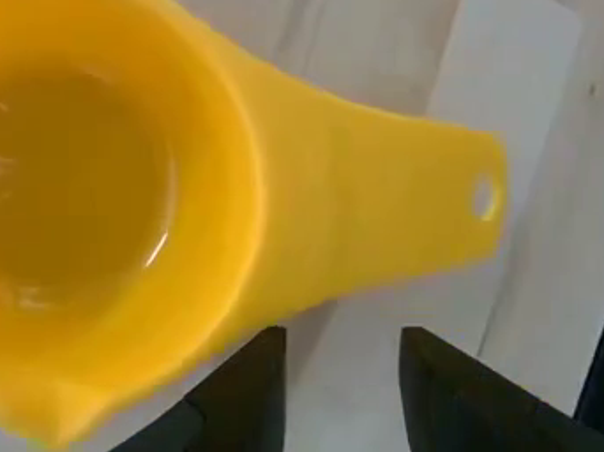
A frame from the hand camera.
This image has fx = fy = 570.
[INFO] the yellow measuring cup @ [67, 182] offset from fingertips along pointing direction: 1.7 centimetres.
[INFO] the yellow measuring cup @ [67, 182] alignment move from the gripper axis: Left: 5.7 centimetres, then up: 3.0 centimetres.
